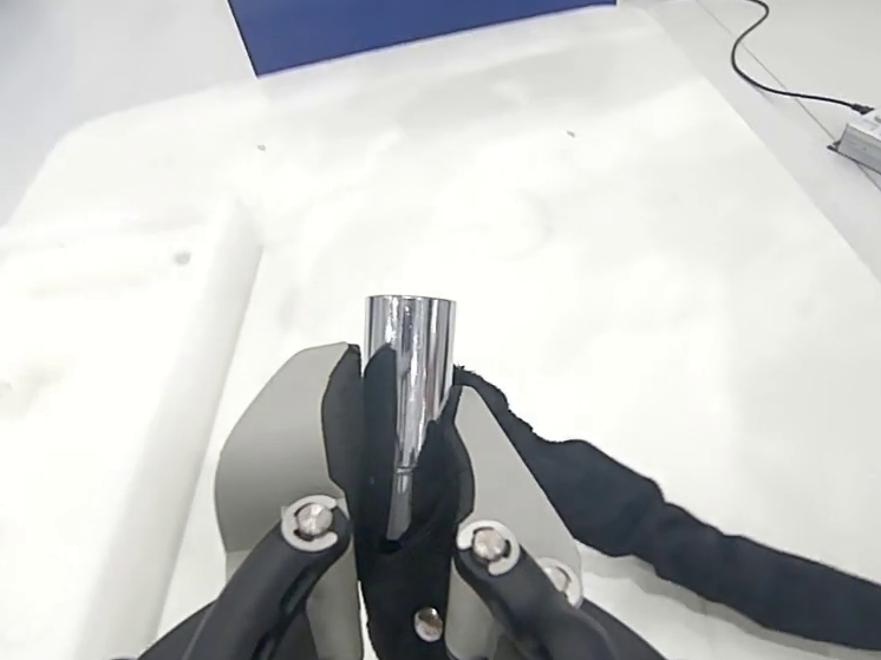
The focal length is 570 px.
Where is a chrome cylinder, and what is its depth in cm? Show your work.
Position in the image: (408, 340)
Endpoints: (398, 536), (411, 296)
Apparent size = √((411 − 398)² + (536 − 296)²) = 240 px
Physical size ≈ 4.8 cm
Distance = focal length × physical size / apparent size = 570 × 4.8 / 240 = 11.4 cm
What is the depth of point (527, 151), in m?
0.410
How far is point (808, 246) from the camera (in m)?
0.309
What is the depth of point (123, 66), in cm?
224.6
